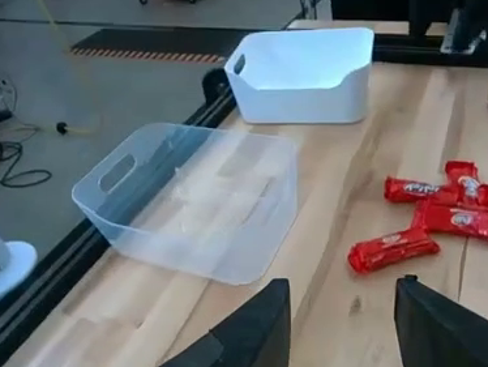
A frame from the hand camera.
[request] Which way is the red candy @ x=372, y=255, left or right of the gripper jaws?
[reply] Right.
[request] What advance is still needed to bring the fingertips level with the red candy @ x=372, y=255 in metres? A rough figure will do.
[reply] 0.26 m ahead.
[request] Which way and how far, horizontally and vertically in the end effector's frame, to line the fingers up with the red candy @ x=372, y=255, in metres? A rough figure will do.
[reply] You'd move 0.05 m right and 0.11 m down.
